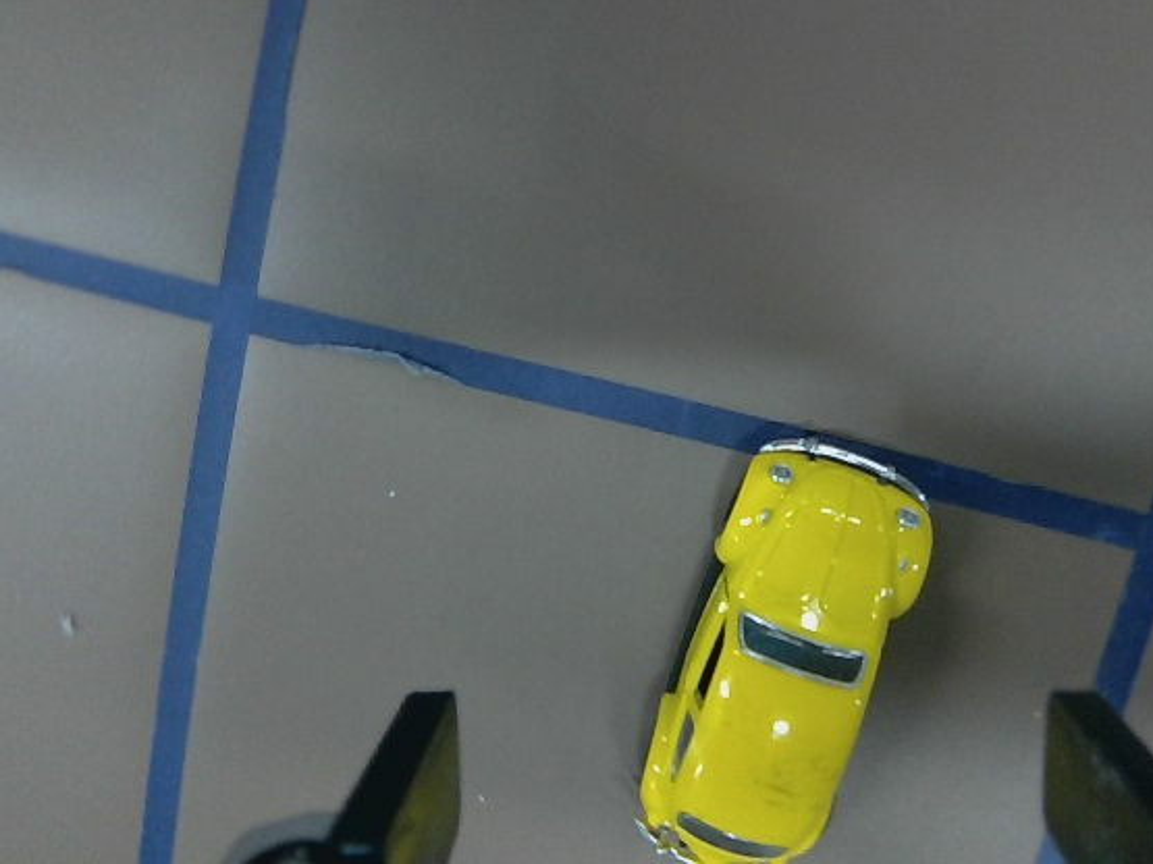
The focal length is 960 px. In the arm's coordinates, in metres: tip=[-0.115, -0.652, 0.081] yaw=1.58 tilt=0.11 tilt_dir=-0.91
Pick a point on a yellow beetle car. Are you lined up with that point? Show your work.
Yellow beetle car: pixel (823, 547)
Going straight down, the gripper lands at: (746, 600)
Gap right in the picture ≈ 0.016 m
Gap up in the picture ≈ 0.011 m
Picture right, in the arm's axes = (cos(yaw), sin(yaw)) = (cos(1.58), sin(1.58)) = (-0.009, 1.000)
Picture up, in the arm's axes = (-sin(yaw), cos(yaw)) = (-1.000, -0.009)
Move = gap right · picture right + gap up · picture up = 0.016 · (-0.009, 1.000) + 0.011 · (-1.000, -0.009) = (-0.011, 0.016) m
New position = tip + move = (-0.115, -0.652) + (-0.011, 0.016) = (-0.126, -0.636) m
Length of the move = √((-0.011)² + 0.016²) = 0.019 m
Lined up (within 0.02 m)? 0.019 < 0.02, so yes
